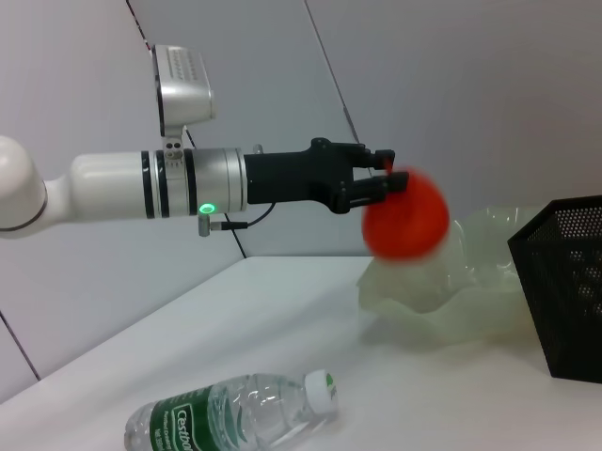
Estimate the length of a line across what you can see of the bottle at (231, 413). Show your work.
Real size ≈ 17.8 cm
Opposite edges: (127, 420), (336, 407)
Size in pixels = sqrt((336 - 127)^2 + (420 - 407)^2) = 209 px
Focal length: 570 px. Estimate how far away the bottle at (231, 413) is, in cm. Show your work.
Distance from the camera = focal length * real size / size in pixels = 570 * 17.8 / 209 = 48.5 cm
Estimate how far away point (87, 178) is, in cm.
42.5
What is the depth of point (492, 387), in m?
0.43
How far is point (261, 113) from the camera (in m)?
0.85
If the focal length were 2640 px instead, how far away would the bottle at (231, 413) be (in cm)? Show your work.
Distance from the camera = focal length * real size / size in pixels = 2640 * 17.8 / 209 = 224.8 cm
